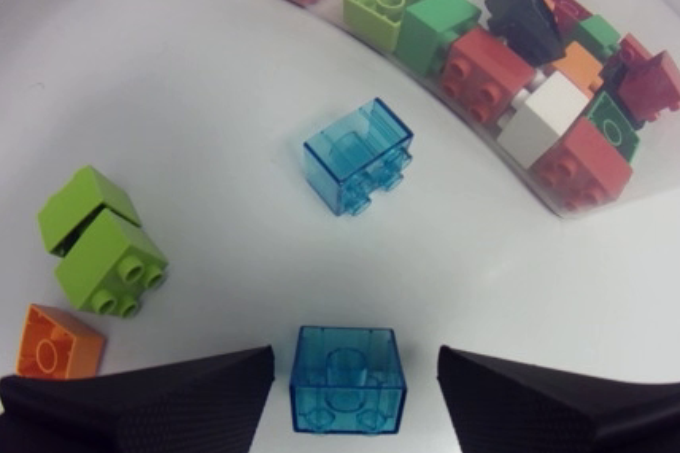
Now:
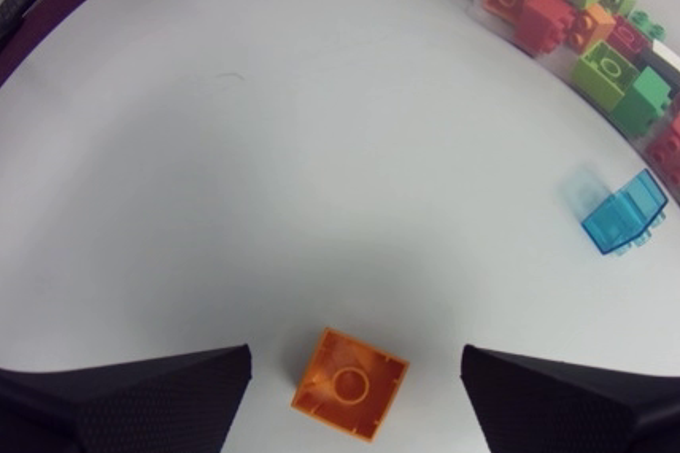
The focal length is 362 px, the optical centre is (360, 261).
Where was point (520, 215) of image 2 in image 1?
[232, 179]
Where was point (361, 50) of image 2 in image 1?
[136, 38]
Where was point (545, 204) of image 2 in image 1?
[267, 163]
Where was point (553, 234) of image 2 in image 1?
[270, 196]
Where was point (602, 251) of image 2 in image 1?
[335, 211]
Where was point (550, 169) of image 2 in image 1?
[284, 123]
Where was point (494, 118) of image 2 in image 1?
[233, 79]
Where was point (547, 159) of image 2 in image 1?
[283, 113]
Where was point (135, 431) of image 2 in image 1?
on the gripper
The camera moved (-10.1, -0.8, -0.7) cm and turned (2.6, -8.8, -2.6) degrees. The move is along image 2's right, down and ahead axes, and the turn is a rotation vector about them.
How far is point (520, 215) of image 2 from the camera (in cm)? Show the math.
In image 1: (232, 179)
Lens distortion: too large to triangulate
Depth by eye: about 15.2 cm
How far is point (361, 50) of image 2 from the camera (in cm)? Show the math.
In image 1: (136, 38)
Lens distortion: too large to triangulate
Depth by eye: about 18.3 cm
